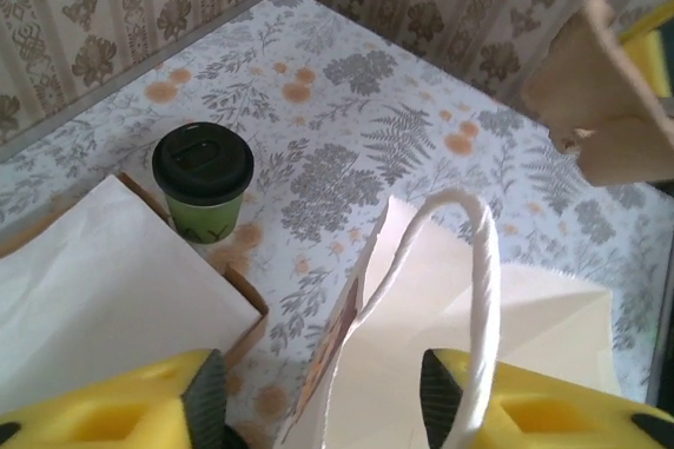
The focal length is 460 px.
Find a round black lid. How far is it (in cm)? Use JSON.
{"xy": [202, 163], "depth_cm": 39.8}
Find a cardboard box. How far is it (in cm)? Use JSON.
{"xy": [11, 245], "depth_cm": 40.0}
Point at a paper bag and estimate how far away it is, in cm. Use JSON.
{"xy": [550, 306], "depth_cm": 20.1}
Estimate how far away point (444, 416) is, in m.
0.083
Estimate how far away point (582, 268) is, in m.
0.558
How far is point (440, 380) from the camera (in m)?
0.085
